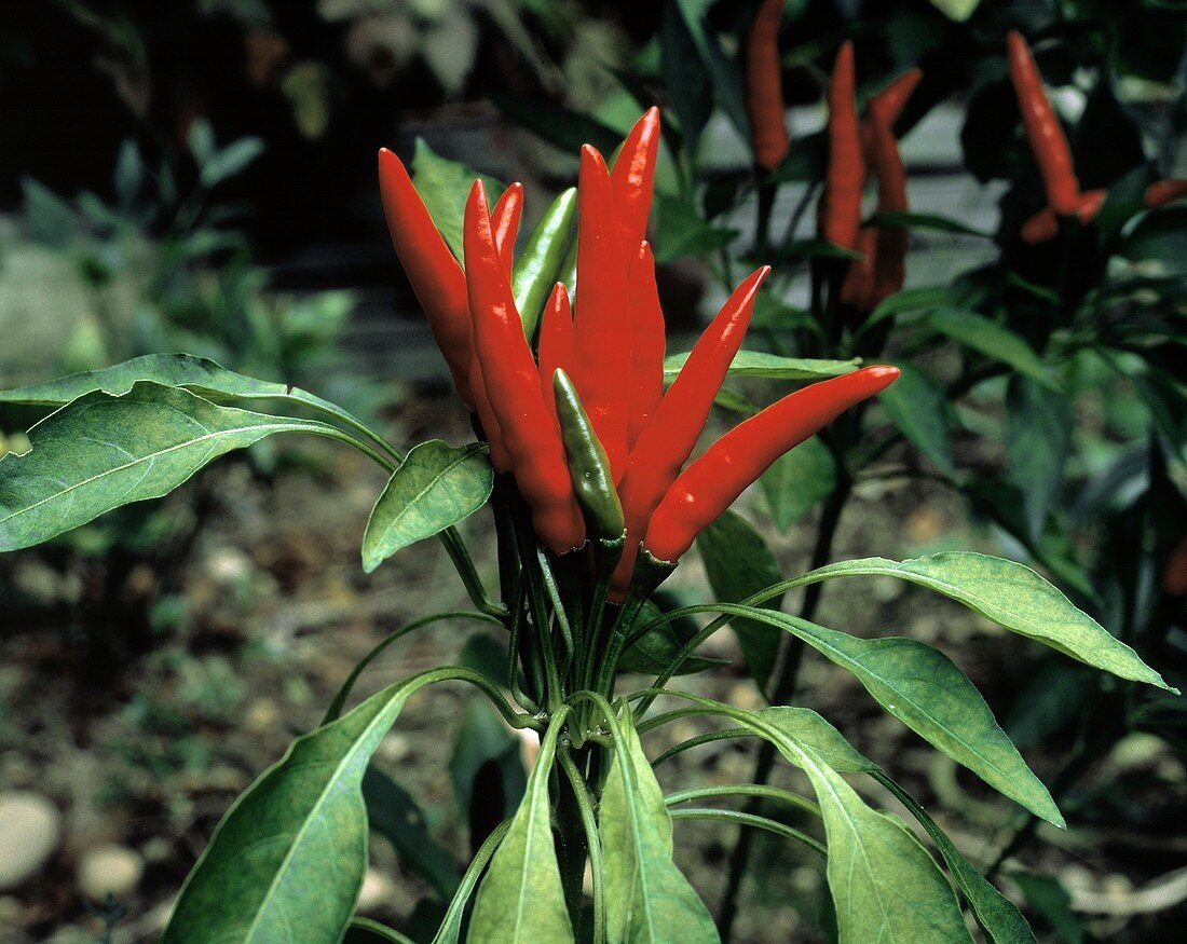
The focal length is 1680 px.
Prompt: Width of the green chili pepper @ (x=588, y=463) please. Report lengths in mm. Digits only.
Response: 7

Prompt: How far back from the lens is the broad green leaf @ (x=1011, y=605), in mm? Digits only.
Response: 283

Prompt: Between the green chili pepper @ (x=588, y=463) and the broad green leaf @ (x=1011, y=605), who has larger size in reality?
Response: broad green leaf

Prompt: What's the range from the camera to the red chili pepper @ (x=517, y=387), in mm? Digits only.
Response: 281

